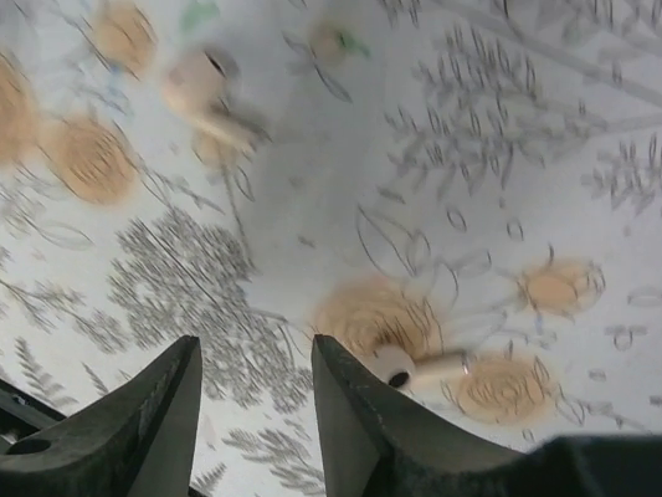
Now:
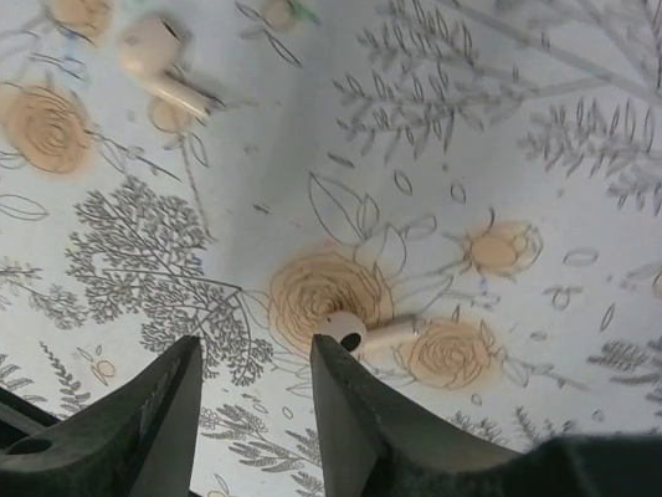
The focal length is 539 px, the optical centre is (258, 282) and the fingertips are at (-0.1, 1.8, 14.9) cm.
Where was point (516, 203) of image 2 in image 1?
[578, 242]
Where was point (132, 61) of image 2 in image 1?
[176, 96]
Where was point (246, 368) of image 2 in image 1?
[290, 397]
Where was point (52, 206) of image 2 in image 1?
[95, 235]
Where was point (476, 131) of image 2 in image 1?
[537, 167]
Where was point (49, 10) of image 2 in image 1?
[93, 45]
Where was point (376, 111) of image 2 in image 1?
[430, 146]
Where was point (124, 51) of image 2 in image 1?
[168, 86]
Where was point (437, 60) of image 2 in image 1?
[496, 94]
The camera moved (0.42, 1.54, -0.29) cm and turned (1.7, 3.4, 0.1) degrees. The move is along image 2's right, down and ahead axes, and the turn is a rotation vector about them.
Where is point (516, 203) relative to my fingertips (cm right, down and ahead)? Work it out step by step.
In image 1: (578, 242)
Lens distortion: small
Corrected for the turn = (578, 242) rotated by (-1.7, -3.4, -0.1) degrees = (536, 259)
Parallax in y = 259 - 203 = 56 px
Pixels from centre = 259 - 282 = -23 px
Depth = (focal length * move down - pixels from centre * move ahead) / parallax = (539 * 1.54 - (-23) * (-0.29)) / 56 = (830.06 - 6.67) / 56 = 823.39 / 56 = 14.7 cm
Right of the camera = (x - centre x) * depth / focal length = (516 - 258) * 14.7 / 539 = 7.0 cm
Down from the camera = (y - centre y) * depth / focal length = (203 - 282) * 14.7 / 539 = -2.2 cm
From the fingertips = (right, down, depth) - fingertips = (7.0, -2.2, 14.7) - (-0.1, 1.8, 14.9) = (7.1, -4.0, -0.2) cm
If I closed now, would that point be between the fingertips? no
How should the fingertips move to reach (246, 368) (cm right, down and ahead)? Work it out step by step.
In image 1: (290, 397)
Lens distortion: small
Corrected for the turn = (290, 397) rotated by (-1.7, -3.4, -0.1) degrees = (258, 414)
Parallax in y = 414 - 368 = 46 px
Pixels from centre = 414 - 282 = 132 px
Depth = (focal length * move down - pixels from centre * move ahead) / parallax = (539 * 1.54 - 132 * (-0.29)) / 46 = (830.06 - (-38.28)) / 46 = 868.34 / 46 = 18.9 cm
Right of the camera = (x - centre x) * depth / focal length = (246 - 258) * 18.9 / 539 = -0.4 cm
Down from the camera = (y - centre y) * depth / focal length = (368 - 282) * 18.9 / 539 = 3.0 cm
From the fingertips = (right, down, depth) - fingertips = (-0.4, 3.0, 18.9) - (-0.1, 1.8, 14.9) = (-0.3, 1.2, 4.0) cm
If I closed now, would that point be between the fingertips? no
